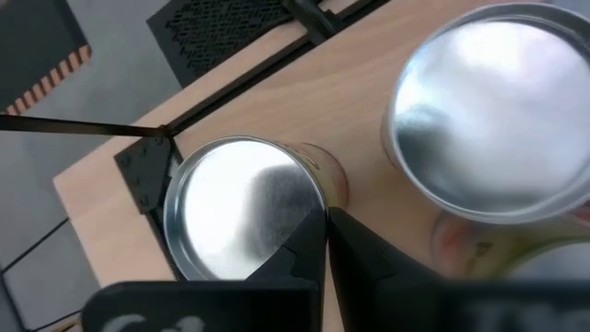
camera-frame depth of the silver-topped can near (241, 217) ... 13.1cm
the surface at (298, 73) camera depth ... 20.7cm
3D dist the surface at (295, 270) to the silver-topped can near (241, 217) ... 7.3cm
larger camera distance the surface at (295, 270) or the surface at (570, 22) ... The surface at (570, 22)
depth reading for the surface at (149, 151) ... 26.3cm
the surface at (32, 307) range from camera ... 144.5cm
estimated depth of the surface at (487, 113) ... 9.4cm
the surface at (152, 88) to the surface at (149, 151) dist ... 109.9cm
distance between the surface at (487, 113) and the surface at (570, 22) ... 3.5cm
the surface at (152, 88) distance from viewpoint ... 121.1cm
